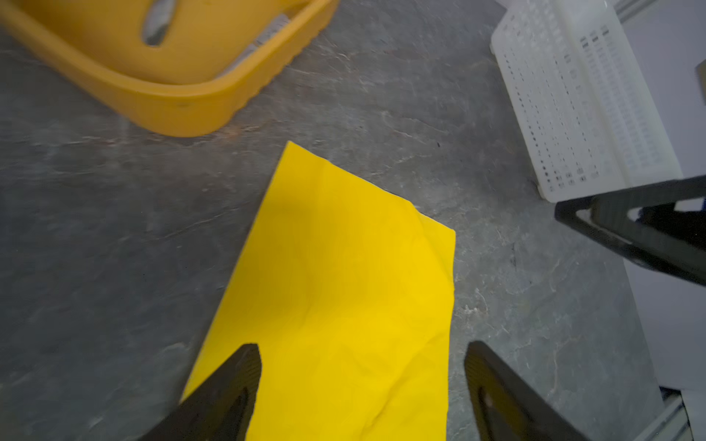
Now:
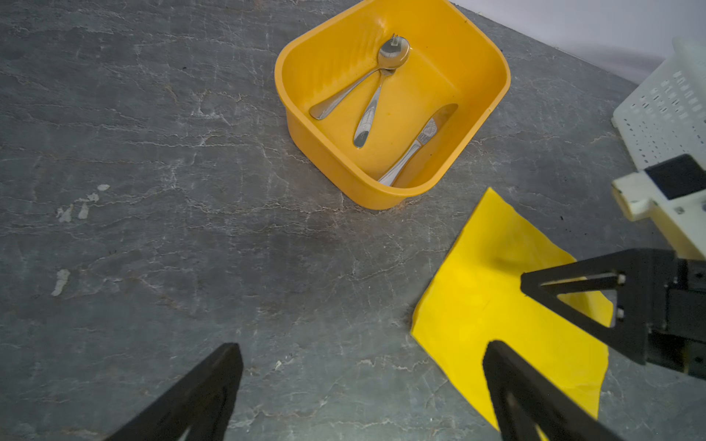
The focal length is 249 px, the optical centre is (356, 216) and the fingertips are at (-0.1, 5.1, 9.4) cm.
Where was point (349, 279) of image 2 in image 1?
[141, 239]
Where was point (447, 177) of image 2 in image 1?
[302, 96]
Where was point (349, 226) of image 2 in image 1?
[139, 164]
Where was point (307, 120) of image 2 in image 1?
out of view
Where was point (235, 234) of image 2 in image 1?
out of view
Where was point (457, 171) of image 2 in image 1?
[317, 89]
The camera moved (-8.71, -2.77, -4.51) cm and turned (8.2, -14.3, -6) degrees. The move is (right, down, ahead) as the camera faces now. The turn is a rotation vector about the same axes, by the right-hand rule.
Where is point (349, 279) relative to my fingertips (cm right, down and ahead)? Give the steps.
In image 1: (141, 239)
Lens distortion: small
With the camera's turn undone = (141, 239) rotated by (-8.2, 14.3, 6) degrees = (227, 253)
Shift in x = 227 - 349 = -122 px
Pixels from centre = 227 - 356 = -129 px
Depth = (focal length · move right - pixels from centre · move ahead) / shift = (249 · (-8.71) - (-129) · (-4.51)) / (-122) = (-2168.79 - 581.79) / (-122) = -2750.58 / (-122) = 22.5 cm
Right of the camera ≈ -0.7 cm
Down from the camera ≈ 5.3 cm
Offset = (right, down, depth) - fingertips = (-0.7, 5.3, 22.5) - (-0.1, 5.1, 9.4) = (-0.6, 0.2, 13.1) cm
Would closing now pinch that exact spot? no
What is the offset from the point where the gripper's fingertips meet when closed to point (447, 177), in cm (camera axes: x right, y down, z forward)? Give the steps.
In image 1: (302, 96)
Lens distortion: small
With the camera's turn undone = (302, 96) rotated by (-8.2, 14.3, 6) degrees = (376, 137)
Shift in x = 376 - 447 = -71 px
Pixels from centre = 376 - 356 = 20 px
Depth = (focal length · move right - pixels from centre · move ahead) / shift = (249 · (-8.71) - 20 · (-4.51)) / (-71) = (-2168.79 - (-90.2)) / (-71) = -2078.59 / (-71) = 29.3 cm
Right of the camera ≈ 10.6 cm
Down from the camera ≈ -4.3 cm
Offset = (right, down, depth) - fingertips = (10.6, -4.3, 29.3) - (-0.1, 5.1, 9.4) = (10.7, -9.4, 19.9) cm
Would closing now pinch that exact spot? no
